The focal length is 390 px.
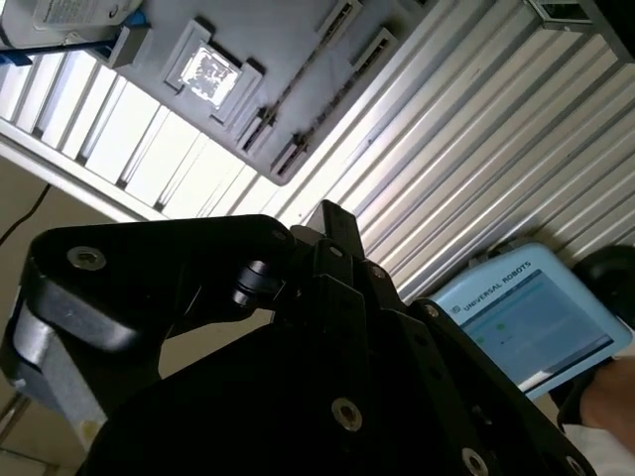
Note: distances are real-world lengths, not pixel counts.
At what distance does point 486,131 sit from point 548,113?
54 mm

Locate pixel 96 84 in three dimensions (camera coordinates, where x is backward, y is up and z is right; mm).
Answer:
(-327, 128, -185)

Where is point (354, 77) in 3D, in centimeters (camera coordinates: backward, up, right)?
(-31.9, 13.0, 3.1)

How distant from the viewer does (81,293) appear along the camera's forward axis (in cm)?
6.8

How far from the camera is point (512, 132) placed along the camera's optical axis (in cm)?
35.1

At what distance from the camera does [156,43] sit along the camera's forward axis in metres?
0.303

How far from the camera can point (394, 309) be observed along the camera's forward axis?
10.8cm

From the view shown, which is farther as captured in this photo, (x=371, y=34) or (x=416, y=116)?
(x=416, y=116)

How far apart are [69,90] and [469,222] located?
0.387 meters

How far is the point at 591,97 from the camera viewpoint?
336 mm

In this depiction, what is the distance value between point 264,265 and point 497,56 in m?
0.310

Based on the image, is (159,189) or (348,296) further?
(159,189)

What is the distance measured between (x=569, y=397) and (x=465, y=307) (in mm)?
403

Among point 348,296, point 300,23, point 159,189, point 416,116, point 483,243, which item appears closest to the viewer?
point 348,296

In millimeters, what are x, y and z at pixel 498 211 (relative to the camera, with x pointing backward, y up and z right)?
(-392, 26, 182)

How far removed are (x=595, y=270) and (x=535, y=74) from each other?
0.227m

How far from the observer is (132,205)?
1.263 feet

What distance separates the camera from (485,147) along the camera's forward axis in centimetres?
35.8

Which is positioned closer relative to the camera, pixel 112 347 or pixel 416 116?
pixel 112 347

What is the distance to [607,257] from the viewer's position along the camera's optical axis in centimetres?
41.4

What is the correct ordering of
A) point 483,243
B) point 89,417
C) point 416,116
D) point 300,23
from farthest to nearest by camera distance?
1. point 483,243
2. point 416,116
3. point 300,23
4. point 89,417

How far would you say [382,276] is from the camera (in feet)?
0.410

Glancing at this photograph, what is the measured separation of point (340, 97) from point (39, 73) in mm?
251
